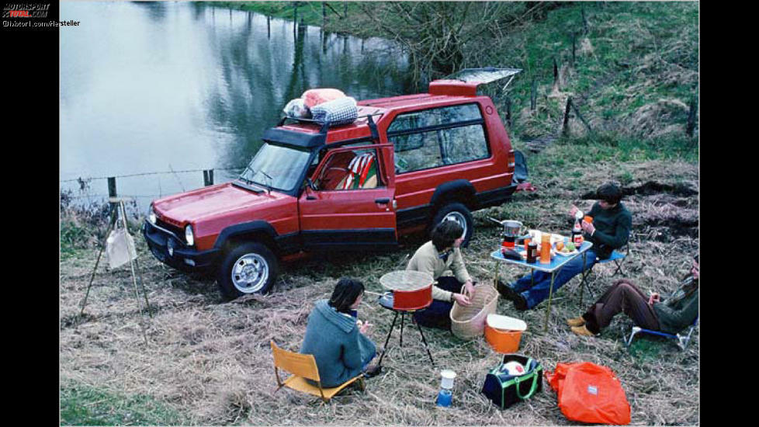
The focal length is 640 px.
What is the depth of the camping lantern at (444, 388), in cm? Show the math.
Opposite edges: (449, 369), (443, 407)
Real span ≈ 30.7 cm
Apparent span = sqrt((449 - 443)^2 + (407 - 369)^2) = 38 px
Distance = focal length * real span / apparent span = 640 * 30.7 / 38 = 517.1 cm
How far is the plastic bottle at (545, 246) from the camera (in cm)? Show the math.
Opposite edges: (546, 233), (545, 263)
Real span ≈ 30.0 cm
Apparent span = sqrt((546 - 545)^2 + (263 - 233)^2) = 30 px
Distance = focal length * real span / apparent span = 640 * 30.0 / 30 = 640.0 cm
